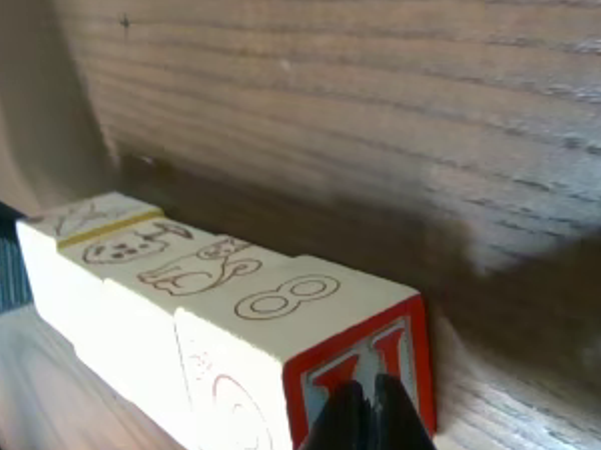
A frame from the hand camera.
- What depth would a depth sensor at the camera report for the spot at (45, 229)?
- approx. 17.0cm
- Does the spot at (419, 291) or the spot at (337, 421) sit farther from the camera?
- the spot at (419, 291)
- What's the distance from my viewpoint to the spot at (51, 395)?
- approx. 35.4cm
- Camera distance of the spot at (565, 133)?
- approx. 7.7cm
